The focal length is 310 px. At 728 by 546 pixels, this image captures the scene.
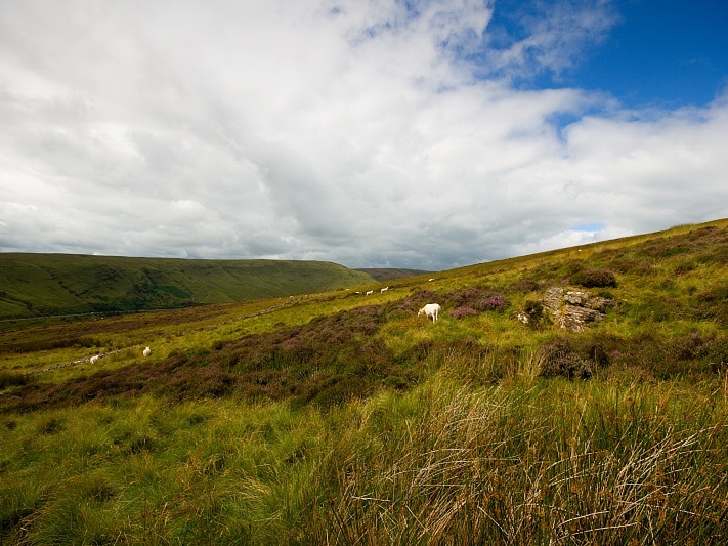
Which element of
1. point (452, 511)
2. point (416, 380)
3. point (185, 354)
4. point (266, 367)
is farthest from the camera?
point (185, 354)

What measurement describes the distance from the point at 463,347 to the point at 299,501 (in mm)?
7866

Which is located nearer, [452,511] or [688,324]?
[452,511]

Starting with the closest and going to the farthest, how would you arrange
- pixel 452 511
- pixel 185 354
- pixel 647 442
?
pixel 452 511 → pixel 647 442 → pixel 185 354

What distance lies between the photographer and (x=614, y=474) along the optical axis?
2795mm

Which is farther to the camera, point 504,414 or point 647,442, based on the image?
point 504,414

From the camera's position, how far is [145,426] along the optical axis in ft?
26.3

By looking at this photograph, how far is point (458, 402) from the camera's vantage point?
4401mm

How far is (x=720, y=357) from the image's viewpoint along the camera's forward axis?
654cm

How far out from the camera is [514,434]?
3.61 meters

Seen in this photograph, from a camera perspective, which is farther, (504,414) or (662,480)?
(504,414)

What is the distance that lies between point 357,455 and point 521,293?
14.8 m

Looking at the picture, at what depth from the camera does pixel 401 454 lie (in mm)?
3663

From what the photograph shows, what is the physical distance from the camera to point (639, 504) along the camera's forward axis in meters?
2.27

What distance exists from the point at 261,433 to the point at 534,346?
28.0ft

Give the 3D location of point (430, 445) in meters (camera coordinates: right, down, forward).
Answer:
(0.80, 2.09, 3.70)

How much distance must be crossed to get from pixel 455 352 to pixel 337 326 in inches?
418

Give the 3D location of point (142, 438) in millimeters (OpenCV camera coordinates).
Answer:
(-5344, 4039, 7399)

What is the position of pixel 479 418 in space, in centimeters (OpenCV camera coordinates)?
(138, 175, 366)

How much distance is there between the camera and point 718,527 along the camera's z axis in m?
2.08

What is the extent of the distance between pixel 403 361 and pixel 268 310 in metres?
58.2

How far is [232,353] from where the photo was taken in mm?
16313

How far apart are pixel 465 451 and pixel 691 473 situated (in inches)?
71.8
